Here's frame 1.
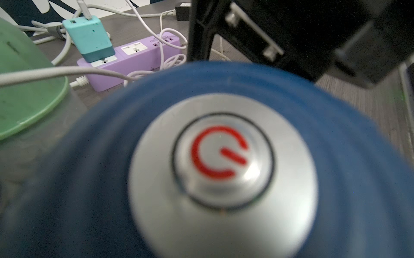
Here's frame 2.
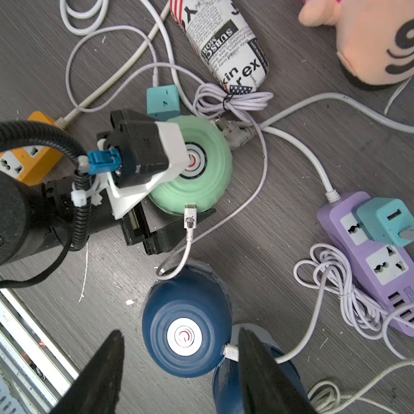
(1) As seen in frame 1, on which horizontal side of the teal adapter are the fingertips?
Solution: right
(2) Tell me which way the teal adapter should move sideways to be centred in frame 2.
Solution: left
